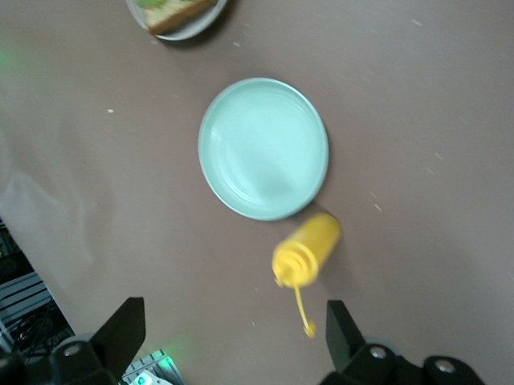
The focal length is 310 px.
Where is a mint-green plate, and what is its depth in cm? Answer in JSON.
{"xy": [263, 143], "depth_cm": 46.0}
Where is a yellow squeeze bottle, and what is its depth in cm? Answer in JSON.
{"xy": [300, 256], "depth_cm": 31.7}
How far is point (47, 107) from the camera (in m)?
0.66
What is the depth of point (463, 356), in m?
0.40
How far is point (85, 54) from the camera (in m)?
0.58
